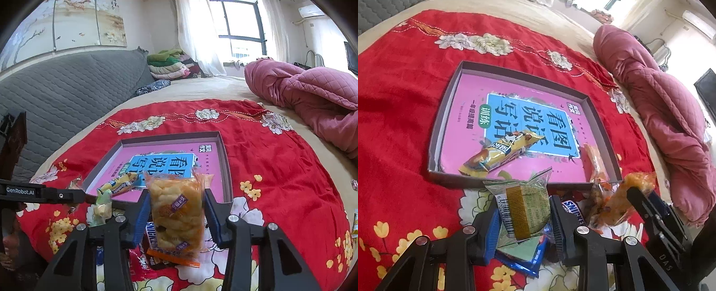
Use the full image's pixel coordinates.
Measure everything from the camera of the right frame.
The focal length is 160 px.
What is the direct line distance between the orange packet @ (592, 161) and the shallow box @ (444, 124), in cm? About 24.0cm
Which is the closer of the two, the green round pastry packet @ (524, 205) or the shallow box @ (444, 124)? The green round pastry packet
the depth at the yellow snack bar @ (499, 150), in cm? About 18.7cm
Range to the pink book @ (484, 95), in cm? About 26.5cm
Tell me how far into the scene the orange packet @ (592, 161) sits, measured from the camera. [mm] About 267mm
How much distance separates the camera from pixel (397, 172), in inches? About 5.0in
